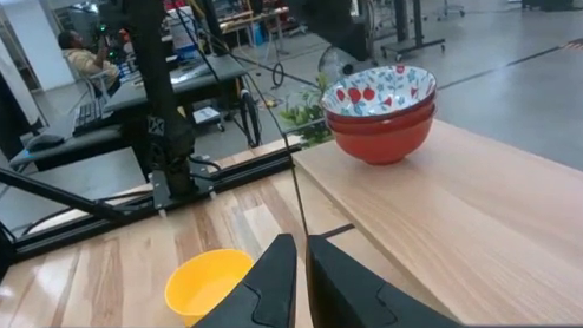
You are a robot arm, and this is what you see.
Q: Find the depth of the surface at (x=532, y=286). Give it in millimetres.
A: 253
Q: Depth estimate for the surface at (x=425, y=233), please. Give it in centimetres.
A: 32.0
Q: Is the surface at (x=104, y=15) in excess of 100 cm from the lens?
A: no
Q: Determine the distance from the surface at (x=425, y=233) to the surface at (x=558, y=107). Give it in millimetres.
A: 3152
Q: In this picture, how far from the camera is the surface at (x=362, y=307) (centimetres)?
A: 6.5
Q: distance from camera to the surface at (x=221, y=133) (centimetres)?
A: 351.0
